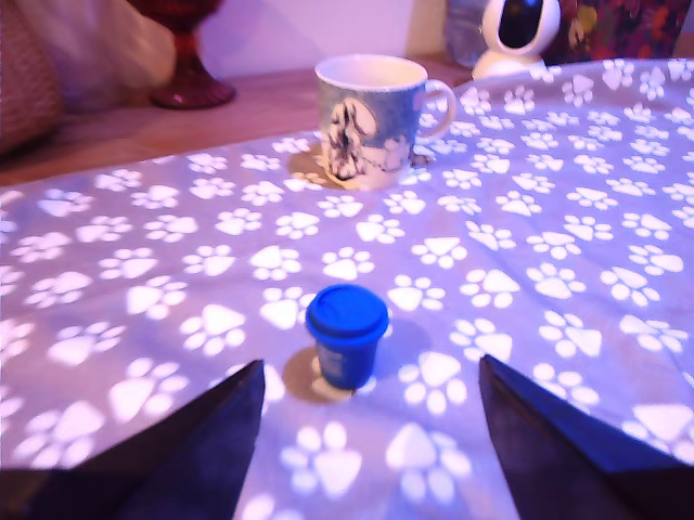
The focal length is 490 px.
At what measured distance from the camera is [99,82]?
1.738 ft

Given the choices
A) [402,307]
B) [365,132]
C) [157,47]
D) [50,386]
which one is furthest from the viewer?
[157,47]

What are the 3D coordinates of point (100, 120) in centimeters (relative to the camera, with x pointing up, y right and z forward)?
(14.1, -24.5, 48.2)

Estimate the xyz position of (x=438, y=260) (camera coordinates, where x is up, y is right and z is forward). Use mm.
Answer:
(2, 55, 305)

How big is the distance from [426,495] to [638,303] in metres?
0.17

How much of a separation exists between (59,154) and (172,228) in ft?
0.57

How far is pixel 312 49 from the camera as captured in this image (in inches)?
25.19

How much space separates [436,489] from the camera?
188mm

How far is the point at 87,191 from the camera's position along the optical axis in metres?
0.36

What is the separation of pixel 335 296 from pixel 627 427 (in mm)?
138

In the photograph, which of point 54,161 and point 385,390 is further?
point 54,161

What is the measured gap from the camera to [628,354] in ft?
0.80

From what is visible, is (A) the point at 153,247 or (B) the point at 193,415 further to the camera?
(A) the point at 153,247

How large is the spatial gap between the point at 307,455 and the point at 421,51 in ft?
2.13

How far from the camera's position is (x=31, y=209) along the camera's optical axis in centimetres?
34.0

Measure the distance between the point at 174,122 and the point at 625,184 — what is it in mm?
409

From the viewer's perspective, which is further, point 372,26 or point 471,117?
point 372,26

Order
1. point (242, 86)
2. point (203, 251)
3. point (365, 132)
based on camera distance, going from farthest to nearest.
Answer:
point (242, 86) → point (365, 132) → point (203, 251)

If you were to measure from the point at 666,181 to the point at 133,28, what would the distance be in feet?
1.74

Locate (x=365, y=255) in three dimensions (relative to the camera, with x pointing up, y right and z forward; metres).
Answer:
(0.006, 0.010, 0.309)

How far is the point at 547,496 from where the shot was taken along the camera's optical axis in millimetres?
89

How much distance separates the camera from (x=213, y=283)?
28.3 centimetres

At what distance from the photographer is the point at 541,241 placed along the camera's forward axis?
12.78 inches
